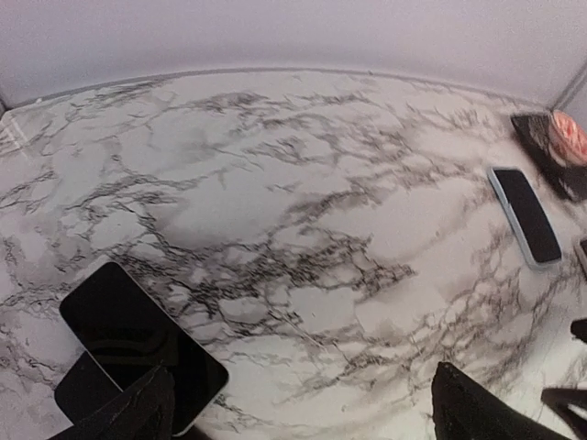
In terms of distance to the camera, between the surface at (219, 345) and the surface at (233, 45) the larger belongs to the surface at (233, 45).
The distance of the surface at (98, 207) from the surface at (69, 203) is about 1.6 inches.
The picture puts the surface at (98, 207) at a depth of 10.6 inches.
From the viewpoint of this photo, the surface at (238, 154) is 12.8 inches away.
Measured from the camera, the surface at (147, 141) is 12.5 inches away.
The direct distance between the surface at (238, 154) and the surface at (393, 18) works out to 12.8 inches.
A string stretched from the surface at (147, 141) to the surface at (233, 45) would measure 7.9 inches.
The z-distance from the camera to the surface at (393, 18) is 15.2 inches.
